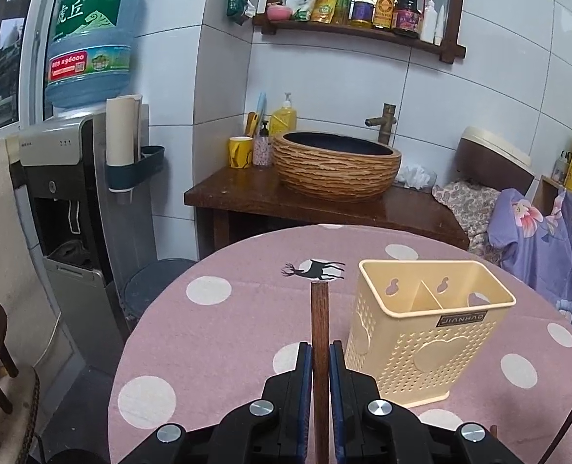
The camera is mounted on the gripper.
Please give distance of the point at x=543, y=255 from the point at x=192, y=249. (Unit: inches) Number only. 42.5
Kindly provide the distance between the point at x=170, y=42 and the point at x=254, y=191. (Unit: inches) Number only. 20.7
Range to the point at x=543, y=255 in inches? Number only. 23.5
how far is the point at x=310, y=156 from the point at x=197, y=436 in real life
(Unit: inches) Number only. 28.3
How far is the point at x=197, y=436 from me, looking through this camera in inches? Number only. 2.5
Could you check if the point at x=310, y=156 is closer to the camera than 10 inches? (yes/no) No
